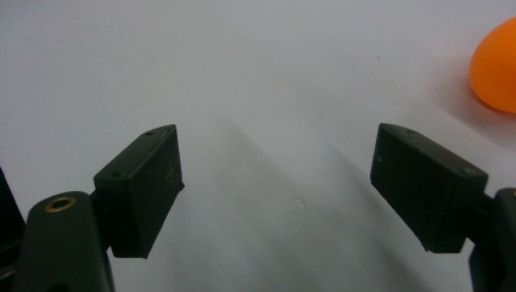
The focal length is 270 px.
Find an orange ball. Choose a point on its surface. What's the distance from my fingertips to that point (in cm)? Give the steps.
Where the fingertips would meet: at (278, 161), depth ≈ 11.2 cm
Orange ball: at (493, 59), depth ≈ 10.4 cm
Forward = object depth − fingertip depth = 10.4 − 11.2 = -0.8 cm
Right of the fingertips ≈ 8.5 cm
Down from the fingertips ≈ -4.1 cm
Distance = √(forward² + right² + down²) = √((-0.8)² + 8.5² + (-4.1)²) = 9.5 cm
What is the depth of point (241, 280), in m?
0.105
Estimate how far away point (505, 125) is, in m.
0.115
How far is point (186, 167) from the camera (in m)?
0.129
